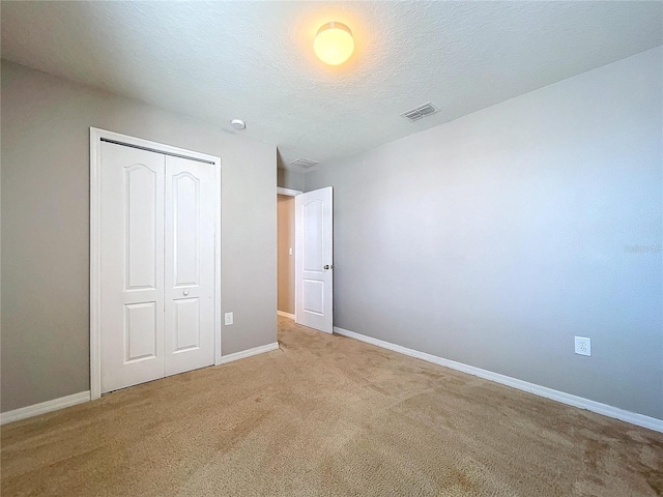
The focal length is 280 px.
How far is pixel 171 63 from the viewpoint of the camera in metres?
1.91

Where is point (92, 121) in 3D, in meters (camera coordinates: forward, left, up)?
(2.18, 1.88, 1.00)

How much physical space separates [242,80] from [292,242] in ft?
10.1

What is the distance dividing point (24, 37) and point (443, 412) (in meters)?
3.60

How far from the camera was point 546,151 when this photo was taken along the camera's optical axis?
219 centimetres

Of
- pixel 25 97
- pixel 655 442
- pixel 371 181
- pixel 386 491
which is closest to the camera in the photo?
pixel 386 491

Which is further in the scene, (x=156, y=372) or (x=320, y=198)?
(x=320, y=198)

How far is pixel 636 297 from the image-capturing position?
183 cm

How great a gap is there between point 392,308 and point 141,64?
3.15 m

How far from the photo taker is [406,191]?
3.15 metres

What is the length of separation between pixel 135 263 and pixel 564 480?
316 cm

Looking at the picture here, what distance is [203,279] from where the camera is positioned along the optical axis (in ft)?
9.02

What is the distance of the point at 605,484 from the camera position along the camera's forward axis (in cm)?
133

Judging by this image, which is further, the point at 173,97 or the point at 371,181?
the point at 371,181

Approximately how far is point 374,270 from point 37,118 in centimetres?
327

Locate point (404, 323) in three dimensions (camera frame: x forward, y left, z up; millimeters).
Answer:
(3146, -830, -854)

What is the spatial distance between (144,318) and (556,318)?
3.38m

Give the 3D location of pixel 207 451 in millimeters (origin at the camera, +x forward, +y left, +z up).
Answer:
(1546, 691, -1137)

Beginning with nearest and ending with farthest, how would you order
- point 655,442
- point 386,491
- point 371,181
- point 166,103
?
point 386,491, point 655,442, point 166,103, point 371,181

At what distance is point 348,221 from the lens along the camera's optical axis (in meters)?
3.83

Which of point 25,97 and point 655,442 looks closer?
point 655,442

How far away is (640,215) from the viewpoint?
1.82 metres

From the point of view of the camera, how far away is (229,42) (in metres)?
1.73
